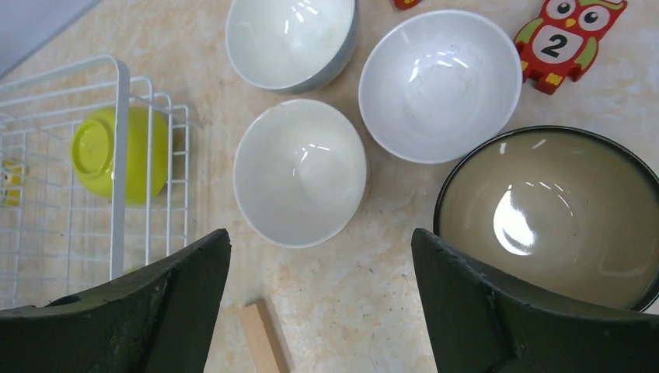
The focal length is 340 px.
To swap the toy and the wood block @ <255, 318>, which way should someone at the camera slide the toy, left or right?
left
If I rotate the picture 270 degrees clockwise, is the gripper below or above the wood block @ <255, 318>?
above
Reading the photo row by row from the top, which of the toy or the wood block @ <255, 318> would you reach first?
the toy
